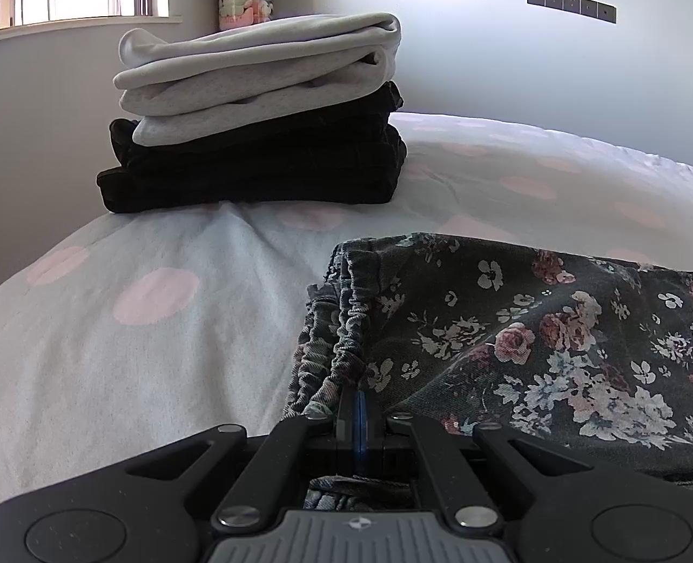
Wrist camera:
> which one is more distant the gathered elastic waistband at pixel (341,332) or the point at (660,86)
the point at (660,86)
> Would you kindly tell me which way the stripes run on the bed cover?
The bed cover actually has pale pink spots rather than stripes.
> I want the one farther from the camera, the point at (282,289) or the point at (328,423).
the point at (282,289)
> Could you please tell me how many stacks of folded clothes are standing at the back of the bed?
There is one stack of folded clothes at the back of the bed.
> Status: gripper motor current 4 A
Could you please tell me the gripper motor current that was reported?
The reported gripper motor current is 4 A.
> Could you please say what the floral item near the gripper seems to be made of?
It seems to be made of fabric.
